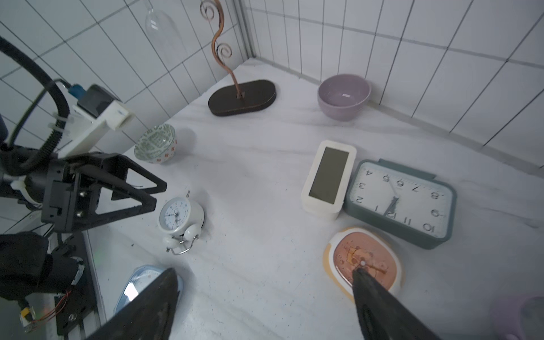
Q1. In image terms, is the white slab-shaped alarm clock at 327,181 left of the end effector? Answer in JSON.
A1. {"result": false}

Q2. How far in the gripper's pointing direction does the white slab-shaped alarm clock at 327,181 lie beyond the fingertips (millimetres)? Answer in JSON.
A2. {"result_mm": 245}

